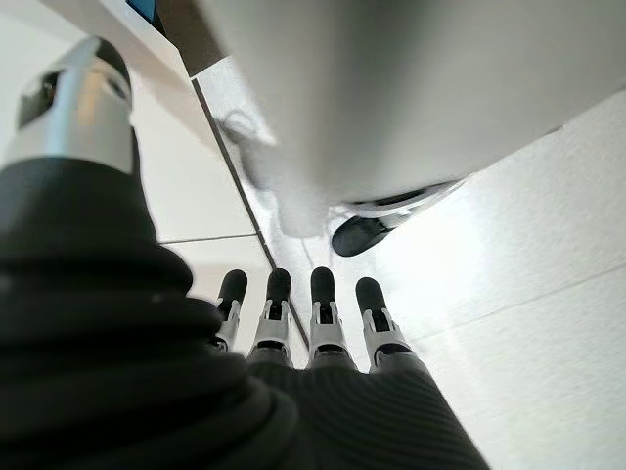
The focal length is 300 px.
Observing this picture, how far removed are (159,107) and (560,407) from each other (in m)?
0.78

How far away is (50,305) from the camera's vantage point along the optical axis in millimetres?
48

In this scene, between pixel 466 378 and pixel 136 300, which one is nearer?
pixel 136 300

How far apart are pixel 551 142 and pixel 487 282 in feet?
0.85

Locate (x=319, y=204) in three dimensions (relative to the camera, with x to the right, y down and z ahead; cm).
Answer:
(5.5, -2.7, 61.7)

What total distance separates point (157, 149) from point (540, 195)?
0.61m

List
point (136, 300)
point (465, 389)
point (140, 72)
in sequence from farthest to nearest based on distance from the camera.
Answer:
point (465, 389) > point (140, 72) > point (136, 300)

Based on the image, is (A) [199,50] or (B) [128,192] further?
(A) [199,50]

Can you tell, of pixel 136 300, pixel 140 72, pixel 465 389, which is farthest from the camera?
pixel 465 389

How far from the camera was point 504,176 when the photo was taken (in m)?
0.55

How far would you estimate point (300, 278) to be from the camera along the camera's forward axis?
2.021 feet

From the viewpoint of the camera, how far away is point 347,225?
58.9 cm

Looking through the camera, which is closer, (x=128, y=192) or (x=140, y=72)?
(x=128, y=192)

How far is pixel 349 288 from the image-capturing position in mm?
597

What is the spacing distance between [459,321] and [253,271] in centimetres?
37.6

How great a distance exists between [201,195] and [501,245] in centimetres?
50.7

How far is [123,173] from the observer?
0.233 feet

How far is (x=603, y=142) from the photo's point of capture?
1.695ft

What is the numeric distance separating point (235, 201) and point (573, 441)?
0.68m

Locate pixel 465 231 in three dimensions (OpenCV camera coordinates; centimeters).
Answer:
(30.8, 2.5, 55.7)

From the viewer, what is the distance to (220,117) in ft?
2.19

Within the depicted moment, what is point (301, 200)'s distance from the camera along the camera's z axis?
0.62 metres

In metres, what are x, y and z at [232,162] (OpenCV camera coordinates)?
(-0.128, -0.119, 0.657)
